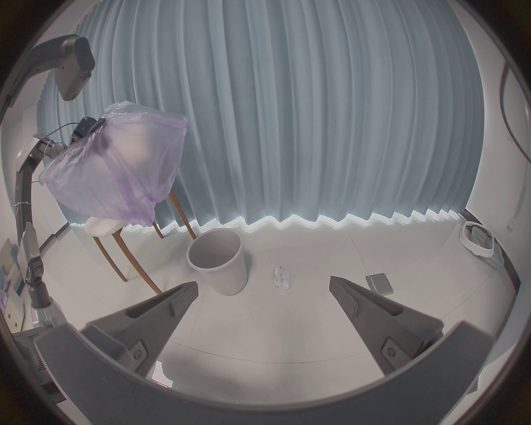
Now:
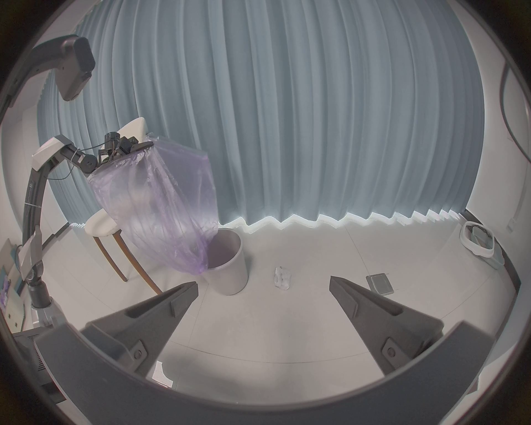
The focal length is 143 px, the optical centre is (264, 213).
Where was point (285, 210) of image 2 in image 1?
[285, 210]
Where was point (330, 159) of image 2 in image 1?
[331, 159]
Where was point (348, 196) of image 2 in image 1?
[348, 196]
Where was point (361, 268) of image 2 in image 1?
[360, 268]
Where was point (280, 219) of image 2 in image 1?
[280, 219]
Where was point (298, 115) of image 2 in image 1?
[298, 115]
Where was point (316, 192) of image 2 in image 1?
[316, 192]
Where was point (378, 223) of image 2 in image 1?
[378, 224]
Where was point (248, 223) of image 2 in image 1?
[248, 223]
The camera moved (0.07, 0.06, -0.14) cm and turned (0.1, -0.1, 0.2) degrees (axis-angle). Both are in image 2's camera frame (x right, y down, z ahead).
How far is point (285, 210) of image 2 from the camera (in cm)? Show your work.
Same point in image 1: (285, 210)
Lens distortion: small
Without the rotation = (285, 210) rotated by (-0.1, 0.1, -0.2) degrees = (285, 210)
Parallax in x = 285 - 285 = 0 px, too small to triangulate
Depth by eye ~ 94.1 cm
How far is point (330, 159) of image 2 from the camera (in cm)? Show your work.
Same point in image 1: (331, 159)
Lens distortion: too large to triangulate
Depth by eye ~ 72.7 cm
